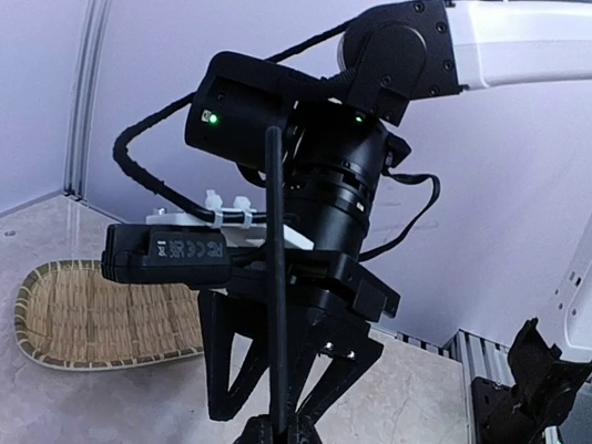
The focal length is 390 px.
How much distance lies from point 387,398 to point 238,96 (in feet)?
1.15

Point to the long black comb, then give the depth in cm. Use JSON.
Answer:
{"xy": [275, 248], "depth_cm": 9.7}

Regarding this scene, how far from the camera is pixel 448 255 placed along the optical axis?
1.777 ft

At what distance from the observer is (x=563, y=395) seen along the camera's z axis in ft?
0.92

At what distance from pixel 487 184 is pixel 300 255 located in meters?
0.41

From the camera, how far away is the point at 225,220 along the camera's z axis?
159 mm

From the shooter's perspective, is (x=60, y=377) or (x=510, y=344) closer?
(x=60, y=377)

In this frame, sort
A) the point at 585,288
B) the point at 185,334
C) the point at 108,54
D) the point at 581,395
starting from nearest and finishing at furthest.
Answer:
1. the point at 585,288
2. the point at 185,334
3. the point at 581,395
4. the point at 108,54

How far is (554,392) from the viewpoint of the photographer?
0.28m

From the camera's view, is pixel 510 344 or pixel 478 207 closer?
pixel 478 207

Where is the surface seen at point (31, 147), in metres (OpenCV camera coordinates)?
(-0.438, -0.129, 0.542)

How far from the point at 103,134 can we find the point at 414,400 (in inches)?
25.55

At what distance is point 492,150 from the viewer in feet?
1.57

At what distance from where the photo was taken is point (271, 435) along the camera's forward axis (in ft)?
0.26

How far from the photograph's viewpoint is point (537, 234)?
49.5 centimetres

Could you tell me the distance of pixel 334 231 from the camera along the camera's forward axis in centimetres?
21.5

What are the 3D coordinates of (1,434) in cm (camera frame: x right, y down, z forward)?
(-23.2, 16.8, 21.5)

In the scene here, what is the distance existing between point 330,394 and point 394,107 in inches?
6.08
